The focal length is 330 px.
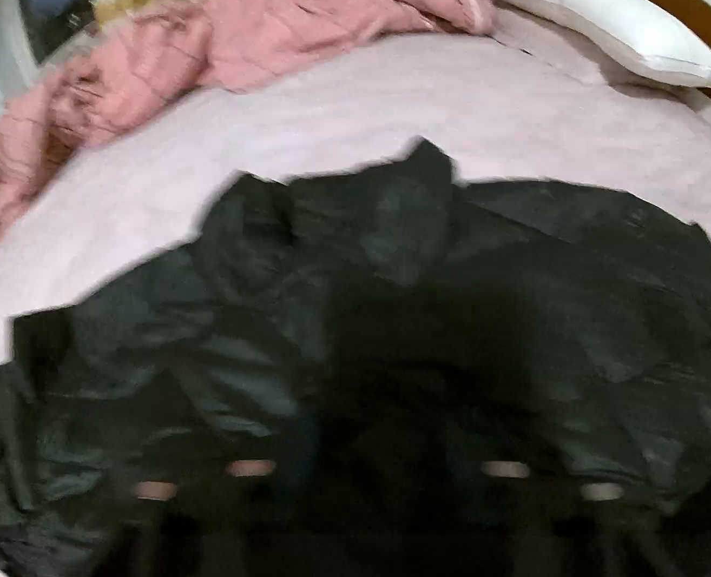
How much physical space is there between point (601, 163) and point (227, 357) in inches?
14.14

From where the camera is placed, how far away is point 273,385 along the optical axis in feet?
0.48

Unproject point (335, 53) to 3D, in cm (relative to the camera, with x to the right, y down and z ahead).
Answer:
(-5.1, -50.8, 58.6)

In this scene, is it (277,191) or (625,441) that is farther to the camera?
(277,191)

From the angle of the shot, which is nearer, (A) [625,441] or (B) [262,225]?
(A) [625,441]

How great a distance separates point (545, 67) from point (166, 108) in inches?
31.49

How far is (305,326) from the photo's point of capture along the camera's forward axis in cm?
16.3

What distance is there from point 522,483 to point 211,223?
208mm

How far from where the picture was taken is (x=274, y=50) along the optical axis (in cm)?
56.6

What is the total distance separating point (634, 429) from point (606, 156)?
29.5 centimetres

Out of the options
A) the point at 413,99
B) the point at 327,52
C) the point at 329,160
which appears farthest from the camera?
the point at 327,52

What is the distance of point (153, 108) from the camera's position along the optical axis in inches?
21.73

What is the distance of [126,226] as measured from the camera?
0.29 m

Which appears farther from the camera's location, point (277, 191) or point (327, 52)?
point (327, 52)

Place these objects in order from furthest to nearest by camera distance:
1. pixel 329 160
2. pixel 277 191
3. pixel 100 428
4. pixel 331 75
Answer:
pixel 331 75
pixel 329 160
pixel 277 191
pixel 100 428

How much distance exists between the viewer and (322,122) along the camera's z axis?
0.35m

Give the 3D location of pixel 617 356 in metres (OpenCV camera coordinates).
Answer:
(0.123, 0.029, 0.119)

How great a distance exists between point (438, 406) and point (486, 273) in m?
0.08

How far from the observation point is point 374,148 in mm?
291

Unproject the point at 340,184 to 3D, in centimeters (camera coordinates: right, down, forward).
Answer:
(-1.1, -7.5, 23.2)

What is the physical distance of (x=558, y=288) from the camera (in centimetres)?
14.9

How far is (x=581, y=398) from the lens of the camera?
4.38 inches

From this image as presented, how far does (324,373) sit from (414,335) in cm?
4.4
